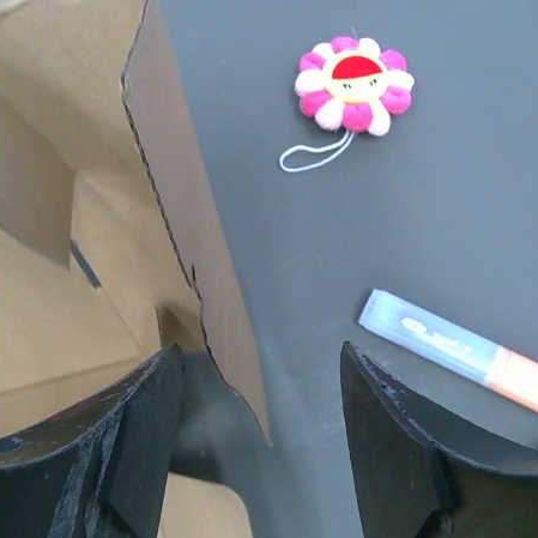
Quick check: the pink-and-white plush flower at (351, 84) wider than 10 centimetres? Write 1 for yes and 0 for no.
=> 0
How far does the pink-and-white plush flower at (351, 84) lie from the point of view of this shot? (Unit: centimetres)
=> Maybe 27.5 centimetres.
